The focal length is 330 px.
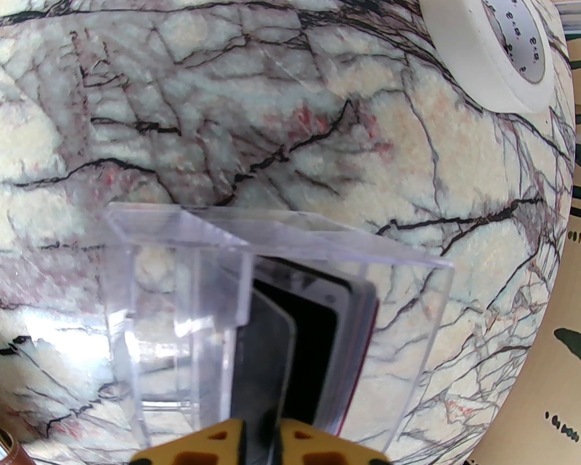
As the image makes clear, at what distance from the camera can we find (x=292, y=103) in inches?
5.23

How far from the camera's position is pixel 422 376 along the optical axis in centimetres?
20.5

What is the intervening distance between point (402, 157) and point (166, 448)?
0.157 metres

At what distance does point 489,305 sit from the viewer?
215 millimetres

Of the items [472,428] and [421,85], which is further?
[472,428]

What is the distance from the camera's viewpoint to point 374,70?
0.465ft

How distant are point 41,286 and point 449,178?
0.717 feet

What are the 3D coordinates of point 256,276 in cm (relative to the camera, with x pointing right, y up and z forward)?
(-1.0, -1.3, 9.5)

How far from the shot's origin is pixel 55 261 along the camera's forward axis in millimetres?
113

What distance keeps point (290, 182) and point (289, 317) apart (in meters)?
0.073

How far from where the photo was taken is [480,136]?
17.4 centimetres

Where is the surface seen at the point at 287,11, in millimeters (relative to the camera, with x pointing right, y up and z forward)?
(1, 99, 122)

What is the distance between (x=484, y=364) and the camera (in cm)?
23.8

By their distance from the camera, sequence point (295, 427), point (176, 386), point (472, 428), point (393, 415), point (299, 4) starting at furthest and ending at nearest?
point (472, 428)
point (393, 415)
point (176, 386)
point (299, 4)
point (295, 427)

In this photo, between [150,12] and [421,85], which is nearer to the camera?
[150,12]

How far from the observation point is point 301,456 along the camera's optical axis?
0.061 meters

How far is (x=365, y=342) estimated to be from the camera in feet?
0.283

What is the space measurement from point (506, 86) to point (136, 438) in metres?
0.284

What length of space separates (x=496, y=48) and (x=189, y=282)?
7.64 inches

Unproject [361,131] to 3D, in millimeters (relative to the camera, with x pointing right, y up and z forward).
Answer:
(34, 47, 146)

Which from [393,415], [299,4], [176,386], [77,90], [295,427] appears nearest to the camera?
[295,427]
